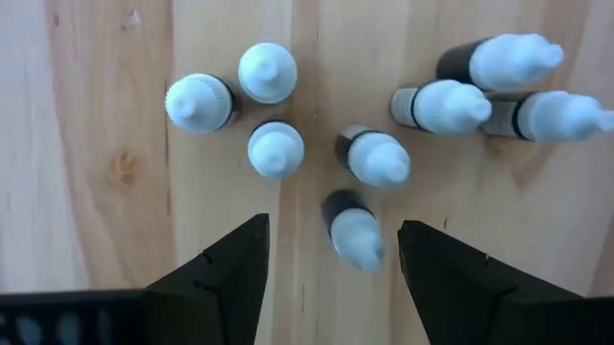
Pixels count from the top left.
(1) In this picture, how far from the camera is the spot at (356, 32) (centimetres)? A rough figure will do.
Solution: 12 cm
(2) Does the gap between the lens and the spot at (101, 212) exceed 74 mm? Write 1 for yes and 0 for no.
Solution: 1
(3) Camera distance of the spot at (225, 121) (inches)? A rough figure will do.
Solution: 4 in
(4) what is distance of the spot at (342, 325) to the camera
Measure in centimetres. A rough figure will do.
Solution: 15 cm
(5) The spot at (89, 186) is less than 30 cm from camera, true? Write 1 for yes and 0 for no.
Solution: 1
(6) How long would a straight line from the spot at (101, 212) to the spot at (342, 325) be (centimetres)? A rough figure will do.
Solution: 12 cm
